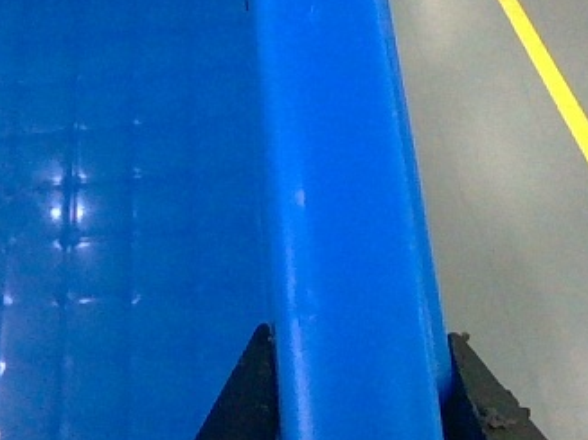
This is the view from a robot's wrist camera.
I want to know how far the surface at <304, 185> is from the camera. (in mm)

around 79 mm

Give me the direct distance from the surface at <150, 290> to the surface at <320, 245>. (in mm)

around 166 mm

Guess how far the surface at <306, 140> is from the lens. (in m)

around 0.08 m

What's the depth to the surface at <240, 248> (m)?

around 0.24 m

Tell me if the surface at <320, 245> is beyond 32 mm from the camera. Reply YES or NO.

YES

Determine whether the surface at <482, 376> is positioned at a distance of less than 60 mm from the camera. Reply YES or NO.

NO

